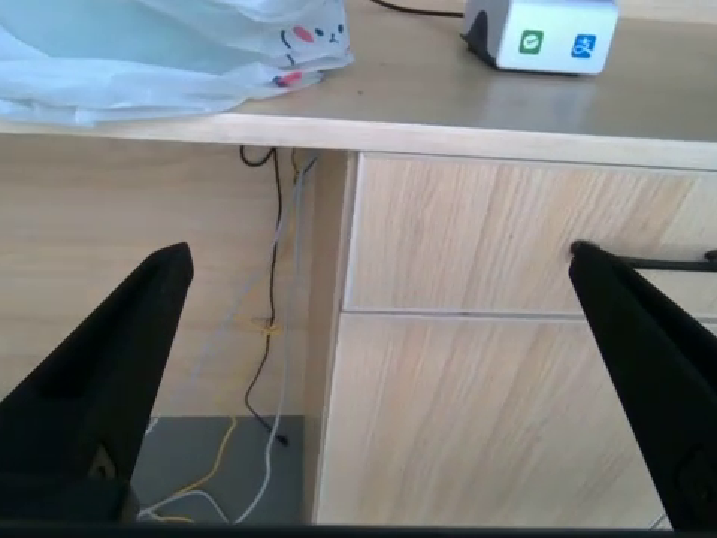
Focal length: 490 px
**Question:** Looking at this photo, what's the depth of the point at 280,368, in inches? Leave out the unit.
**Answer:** 42

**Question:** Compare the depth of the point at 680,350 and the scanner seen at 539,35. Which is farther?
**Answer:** scanner seen at 539,35

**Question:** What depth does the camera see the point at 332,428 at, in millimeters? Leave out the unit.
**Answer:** 470

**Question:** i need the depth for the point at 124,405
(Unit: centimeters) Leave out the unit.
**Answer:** 9

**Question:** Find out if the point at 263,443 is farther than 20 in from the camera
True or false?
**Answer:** True

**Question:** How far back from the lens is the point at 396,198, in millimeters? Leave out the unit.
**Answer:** 322

